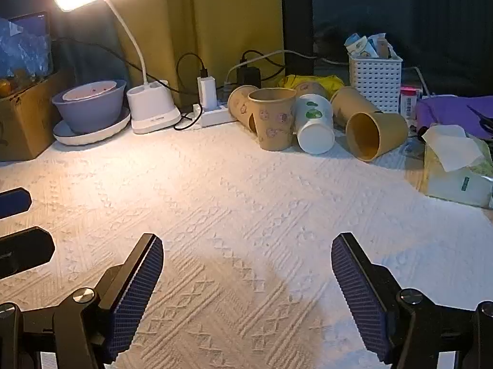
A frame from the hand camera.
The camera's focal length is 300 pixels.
**Question:** Is the breadth of the cup at [271, 103] smaller than 10cm?
A) No
B) Yes
**Answer:** B) Yes

**Question:** Using depth, how far is the cup at [271, 103] from the lamp at [151, 103]?
A) 57cm
B) 28cm
C) 14cm
**Answer:** B) 28cm

**Question:** From this vantage point, how far off is the lamp?
A) 85cm
B) 58cm
**Answer:** B) 58cm

